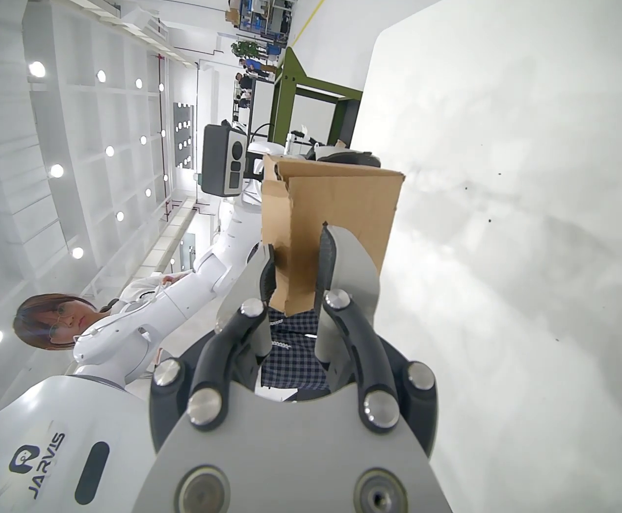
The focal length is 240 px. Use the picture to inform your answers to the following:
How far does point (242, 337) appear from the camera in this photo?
2.99 inches

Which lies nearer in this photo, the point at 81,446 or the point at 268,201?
the point at 268,201

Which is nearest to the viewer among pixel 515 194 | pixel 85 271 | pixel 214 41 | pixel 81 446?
pixel 515 194

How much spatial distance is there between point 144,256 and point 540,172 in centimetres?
661.1

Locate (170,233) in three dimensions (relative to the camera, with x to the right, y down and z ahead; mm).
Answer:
(-3534, -580, 5652)

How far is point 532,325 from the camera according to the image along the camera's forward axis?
21.4 centimetres

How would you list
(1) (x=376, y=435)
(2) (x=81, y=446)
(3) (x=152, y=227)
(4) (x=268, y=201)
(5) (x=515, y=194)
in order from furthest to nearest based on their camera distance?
(3) (x=152, y=227)
(2) (x=81, y=446)
(5) (x=515, y=194)
(4) (x=268, y=201)
(1) (x=376, y=435)

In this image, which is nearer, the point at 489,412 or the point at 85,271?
the point at 489,412

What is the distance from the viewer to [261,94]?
4.149ft

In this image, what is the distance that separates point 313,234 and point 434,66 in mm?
371

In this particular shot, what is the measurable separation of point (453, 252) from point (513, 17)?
0.270 metres

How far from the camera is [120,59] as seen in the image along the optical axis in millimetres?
3666

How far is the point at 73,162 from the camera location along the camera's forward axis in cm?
327.0

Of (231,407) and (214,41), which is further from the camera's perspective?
(214,41)

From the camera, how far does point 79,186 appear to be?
3.451 meters

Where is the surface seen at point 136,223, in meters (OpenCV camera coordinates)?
(-3.982, -0.745, 5.032)

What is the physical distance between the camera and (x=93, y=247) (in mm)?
3915

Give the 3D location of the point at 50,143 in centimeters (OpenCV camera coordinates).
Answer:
(-379.3, -162.2, 289.7)

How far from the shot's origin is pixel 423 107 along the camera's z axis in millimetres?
343

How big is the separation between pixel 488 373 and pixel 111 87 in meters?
5.999

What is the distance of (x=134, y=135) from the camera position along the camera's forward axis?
14.812 feet

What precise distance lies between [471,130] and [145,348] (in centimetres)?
67.9

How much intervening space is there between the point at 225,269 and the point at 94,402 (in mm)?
302
